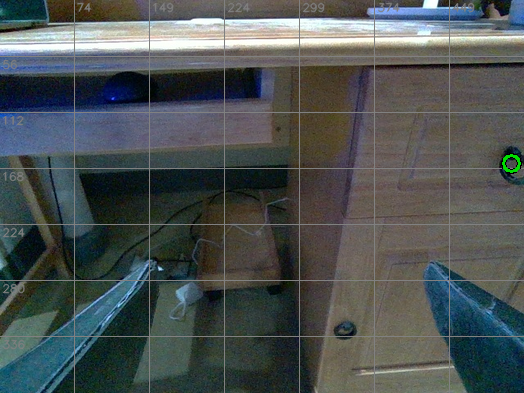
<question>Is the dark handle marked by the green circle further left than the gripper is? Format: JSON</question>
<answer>{"result": false}</answer>
